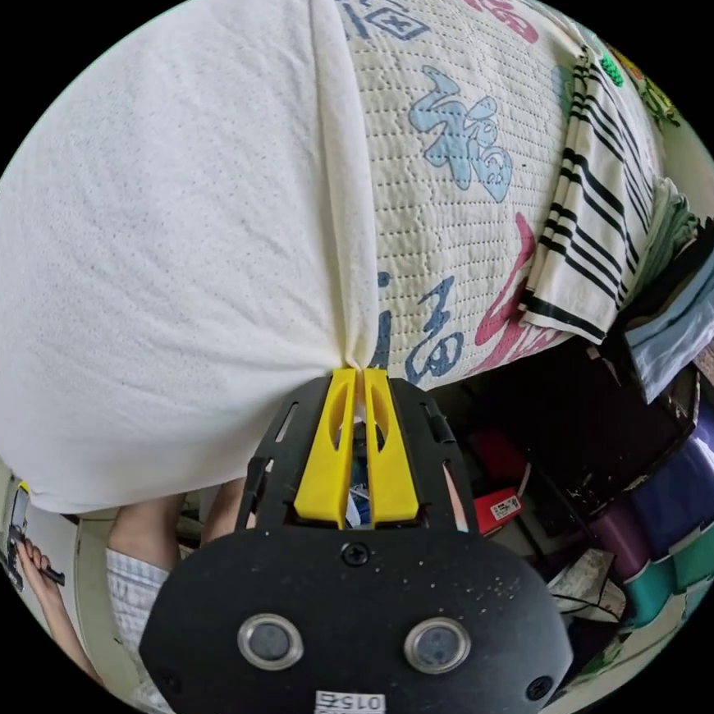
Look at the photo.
whats closer to the camera the point at (402, 313) or the point at (241, 194) The point at (241, 194)
whats closer to the camera the point at (255, 199) or the point at (441, 367) The point at (255, 199)
whats closer to the camera the point at (415, 411) or the point at (458, 230) The point at (415, 411)
How far into the scene is the point at (516, 459), counting from the camera? 69.8 cm
Please determine how far apart the point at (241, 194) and the point at (458, 230) are. 11.9 cm
